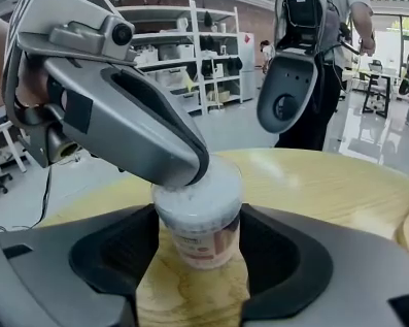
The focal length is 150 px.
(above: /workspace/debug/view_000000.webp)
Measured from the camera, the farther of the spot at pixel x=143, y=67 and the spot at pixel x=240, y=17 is the spot at pixel x=240, y=17.
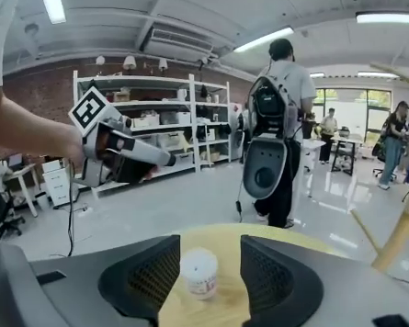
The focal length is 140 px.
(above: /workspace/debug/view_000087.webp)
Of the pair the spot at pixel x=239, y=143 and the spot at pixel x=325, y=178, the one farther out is the spot at pixel x=239, y=143.
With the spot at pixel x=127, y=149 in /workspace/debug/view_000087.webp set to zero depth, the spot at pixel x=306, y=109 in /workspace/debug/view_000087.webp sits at 2 feet.
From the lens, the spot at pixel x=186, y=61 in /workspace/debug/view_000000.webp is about 7 feet away.
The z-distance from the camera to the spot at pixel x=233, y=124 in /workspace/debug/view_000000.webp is 8 feet.
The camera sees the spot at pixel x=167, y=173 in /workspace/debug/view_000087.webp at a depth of 9 feet.
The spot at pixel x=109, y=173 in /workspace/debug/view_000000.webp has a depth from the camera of 5 feet.
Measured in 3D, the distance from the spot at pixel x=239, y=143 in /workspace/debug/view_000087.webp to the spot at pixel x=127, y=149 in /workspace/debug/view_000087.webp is 12 feet.
